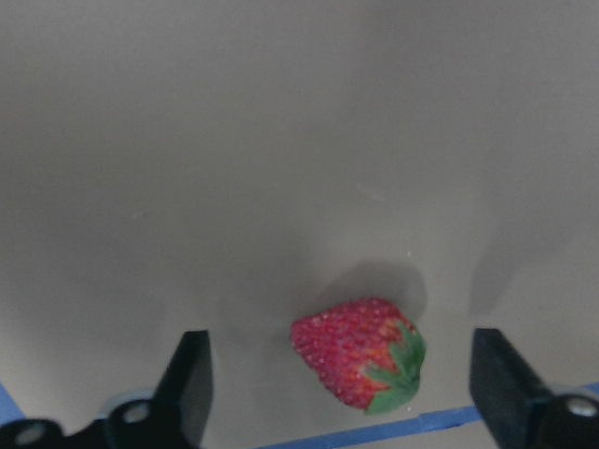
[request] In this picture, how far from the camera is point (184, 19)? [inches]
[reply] 4.3
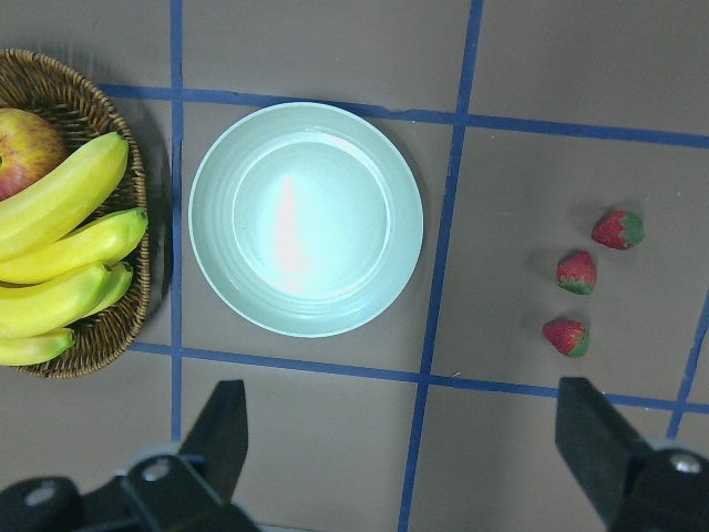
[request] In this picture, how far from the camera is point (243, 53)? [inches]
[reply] 16.6
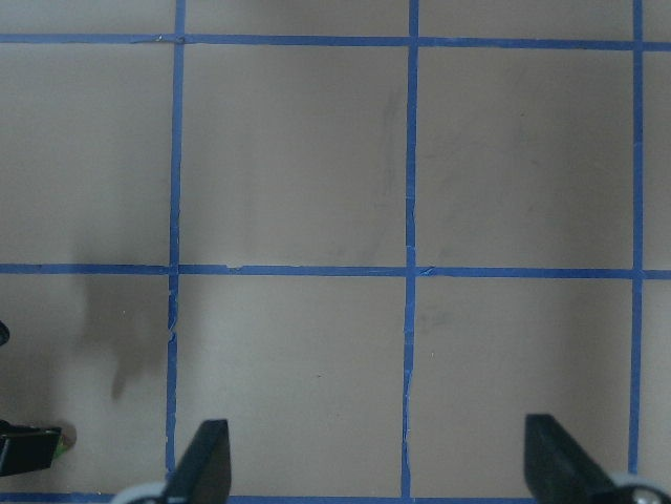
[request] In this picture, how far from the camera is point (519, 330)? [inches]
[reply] 19.8
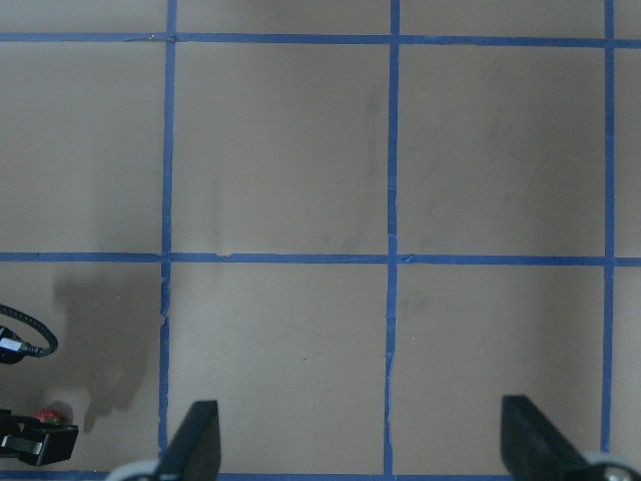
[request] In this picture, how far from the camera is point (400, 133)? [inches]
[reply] 19.8
